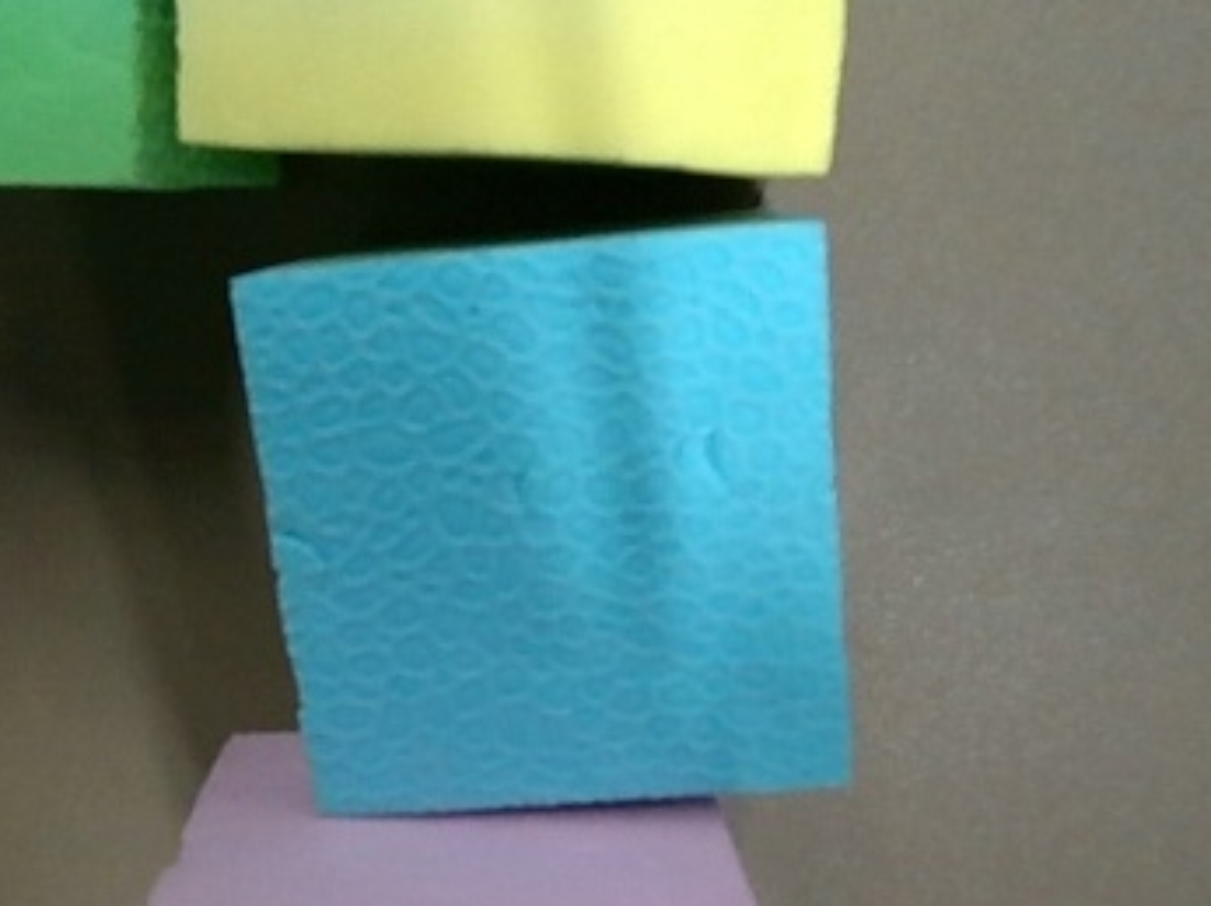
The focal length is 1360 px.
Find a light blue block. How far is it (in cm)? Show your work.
Pixel: (551, 456)
Edge pixels: (273, 540), (835, 499)
Size in the image = √((835 - 273)² + (540 - 499)²) = 563 px
Real size ≈ 5.9 cm
Distance = focal length · real size / size in the image = 1360 · 5.9 / 563 = 14.3 cm
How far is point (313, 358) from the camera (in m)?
0.138
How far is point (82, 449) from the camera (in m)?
0.201
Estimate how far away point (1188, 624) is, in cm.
19.7
